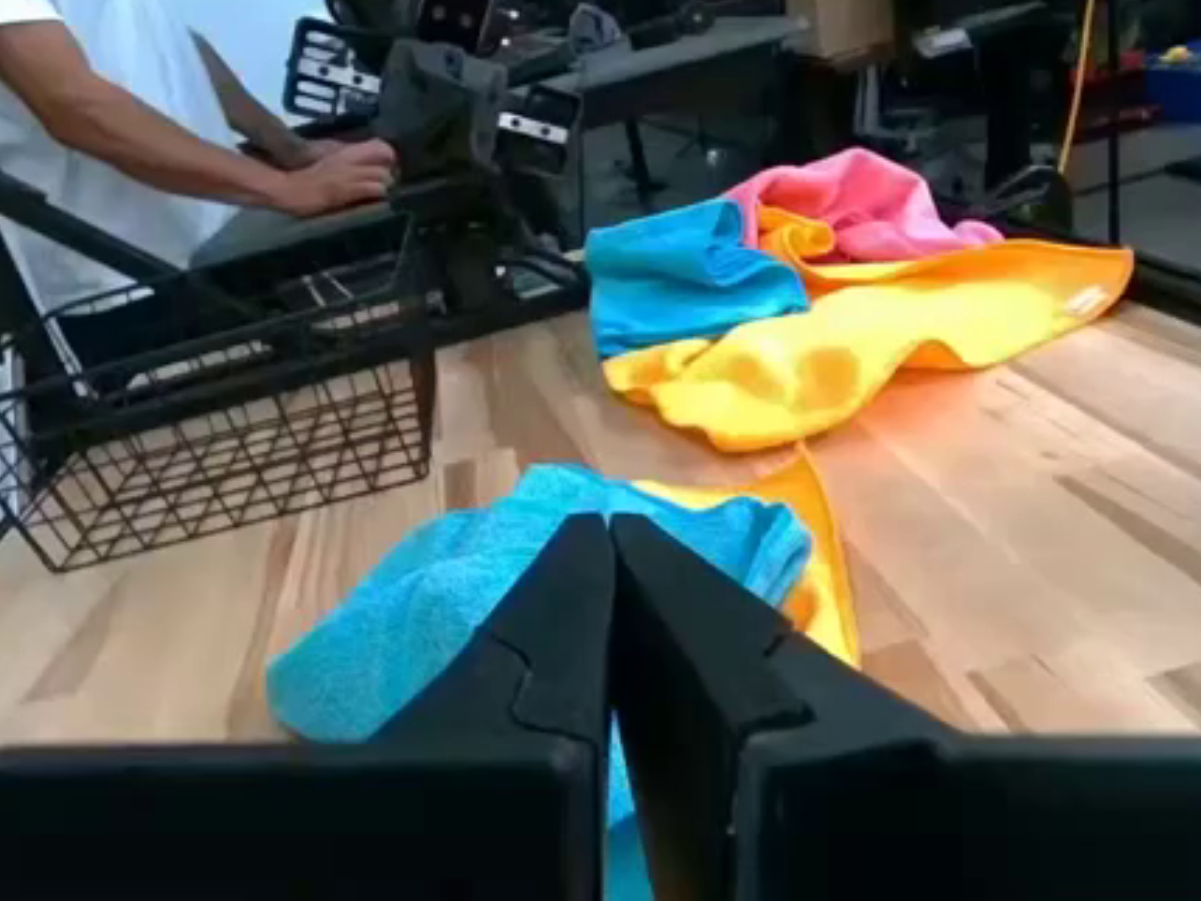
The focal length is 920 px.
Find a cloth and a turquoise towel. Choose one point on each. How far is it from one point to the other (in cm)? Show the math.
Cloth: at (947, 312), depth ≈ 53.5 cm
Turquoise towel: at (686, 282), depth ≈ 63.3 cm
Gap across the image ≈ 14.0 cm
Depth gap = 63.3 - 53.5 = 9.8 cm
Total distance = sqrt(gap across the image^2 + depth gap^2) = sqrt(14.0^2 + 9.8^2) = 17.1 cm
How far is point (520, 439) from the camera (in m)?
0.56
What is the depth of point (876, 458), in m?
0.44
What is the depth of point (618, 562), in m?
0.09
